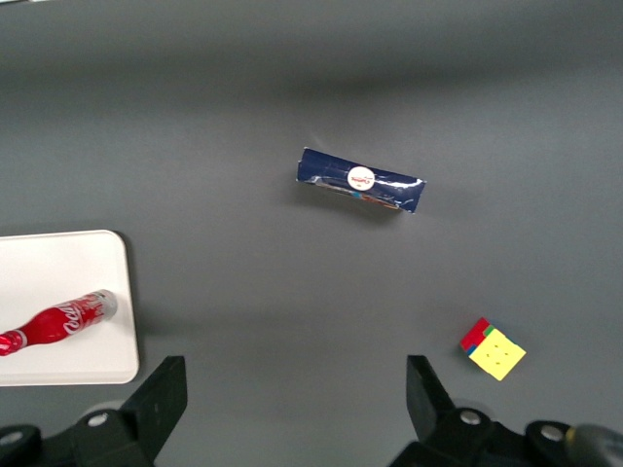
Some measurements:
What depth does the camera see the tray seen at (58, 263) at?
a) 440 mm b) 646 mm
=> b) 646 mm
Work out how far the coke bottle seen at (54, 324) is from the camera's viewpoint.
a) 522 mm b) 1082 mm c) 121 mm d) 252 mm
=> a) 522 mm
Tell me the distance from the viewpoint to the spot at (419, 394).
a) 1041 mm b) 117 mm c) 243 mm d) 503 mm
=> b) 117 mm
Find out if the spot at (128, 286) is farther than 400 mm from the camera
a) No b) Yes
=> b) Yes
Measure how far the coke bottle seen at (54, 324) and the spot at (66, 410) are from each other.
a) 162 mm b) 257 mm c) 646 mm d) 407 mm
=> b) 257 mm
Identify whichever of the spot at (66, 410) and the spot at (526, 275) lies farther from the camera.
a) the spot at (526, 275) b) the spot at (66, 410)
=> b) the spot at (66, 410)
what depth is the spot at (293, 433) at
a) 1307 mm b) 2710 mm c) 631 mm d) 5619 mm
=> c) 631 mm
